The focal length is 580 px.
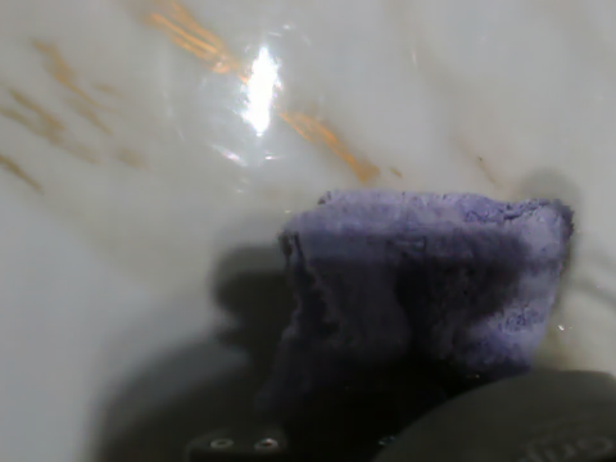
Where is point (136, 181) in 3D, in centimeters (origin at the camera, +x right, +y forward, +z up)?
(-6.0, 20.6, 1.7)

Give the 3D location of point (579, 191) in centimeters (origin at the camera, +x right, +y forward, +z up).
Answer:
(10.4, 22.2, 1.5)

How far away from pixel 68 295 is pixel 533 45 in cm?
19.2

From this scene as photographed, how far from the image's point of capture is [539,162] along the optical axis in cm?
21.9

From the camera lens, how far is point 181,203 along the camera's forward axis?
20.8cm

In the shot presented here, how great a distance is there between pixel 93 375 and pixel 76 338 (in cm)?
1.5

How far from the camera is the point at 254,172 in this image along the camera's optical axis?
210mm

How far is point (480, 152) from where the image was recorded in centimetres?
21.7

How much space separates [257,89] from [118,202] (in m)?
0.063

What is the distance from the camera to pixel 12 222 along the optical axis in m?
0.203

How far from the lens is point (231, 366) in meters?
0.215

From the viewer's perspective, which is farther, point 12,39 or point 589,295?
point 589,295

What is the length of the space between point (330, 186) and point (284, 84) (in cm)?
4.0

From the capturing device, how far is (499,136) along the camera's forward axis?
0.217 m

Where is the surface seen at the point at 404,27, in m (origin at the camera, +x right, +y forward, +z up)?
(0.035, 0.211, 0.074)

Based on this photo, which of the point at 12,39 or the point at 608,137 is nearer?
the point at 12,39

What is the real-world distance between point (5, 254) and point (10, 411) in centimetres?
5.6

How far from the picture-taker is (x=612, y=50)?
0.219 meters

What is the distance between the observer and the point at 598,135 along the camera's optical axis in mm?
221

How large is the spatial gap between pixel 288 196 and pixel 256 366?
6.4cm
